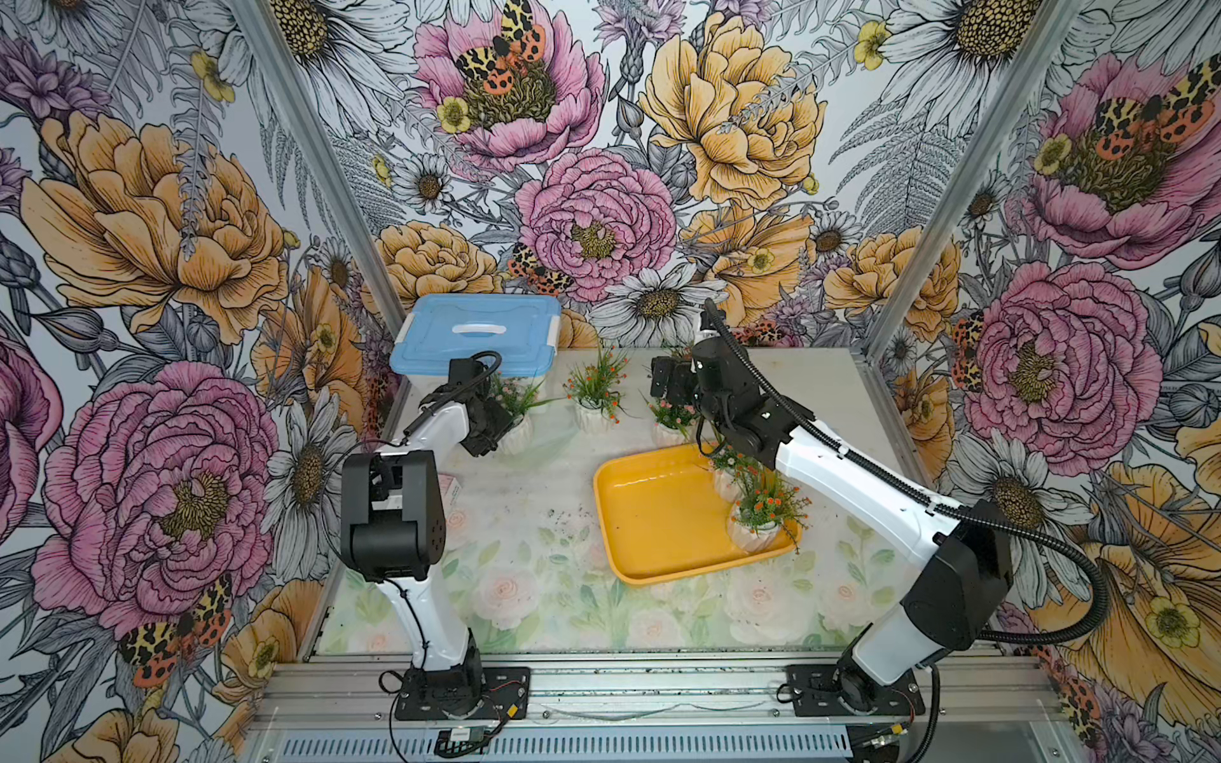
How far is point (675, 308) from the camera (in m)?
1.192
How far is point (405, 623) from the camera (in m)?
0.583
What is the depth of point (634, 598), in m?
0.853
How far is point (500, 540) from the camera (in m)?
0.919
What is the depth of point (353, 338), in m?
1.013
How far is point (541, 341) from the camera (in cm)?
100.8
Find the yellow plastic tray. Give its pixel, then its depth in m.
(662, 516), 0.947 m
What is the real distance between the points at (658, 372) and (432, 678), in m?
0.526
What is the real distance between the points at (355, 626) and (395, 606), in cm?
35.5
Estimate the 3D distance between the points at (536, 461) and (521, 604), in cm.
29.2
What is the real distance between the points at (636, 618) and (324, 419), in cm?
68.6
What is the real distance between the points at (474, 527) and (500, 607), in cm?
16.5
